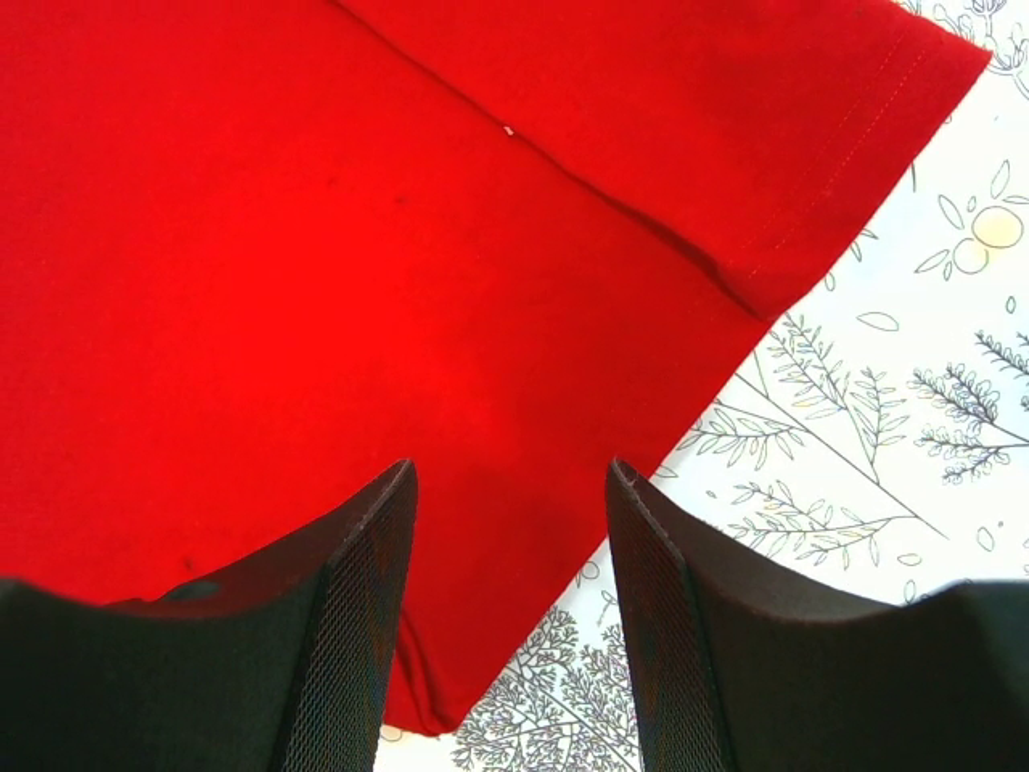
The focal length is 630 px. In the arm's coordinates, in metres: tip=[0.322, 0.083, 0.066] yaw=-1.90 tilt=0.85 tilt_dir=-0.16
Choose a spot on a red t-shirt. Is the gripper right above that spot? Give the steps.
Red t-shirt: at (295, 272)
Spot straight below the gripper: (543, 448)
Offset right in the image ≈ -0.085 m
Offset up in the image ≈ 0.058 m
Image right, in the arm's axes = (cos(yaw), sin(yaw)) = (cos(-1.90), sin(-1.90)) = (-0.323, -0.946)
Image up, in the arm's axes = (-sin(yaw), cos(yaw)) = (0.946, -0.323)
Move = offset right × image right + offset up × image up = -0.085 × (-0.323, -0.946) + 0.058 × (0.946, -0.323) = (0.082, 0.062) m
Target = tip + move = (0.322, 0.083) + (0.082, 0.062) = (0.404, 0.145) m
Length of the move = √(0.082² + 0.062²) = 0.103 m
Lined up (within 0.02 m)? 0.103 ≥ 0.02, so no
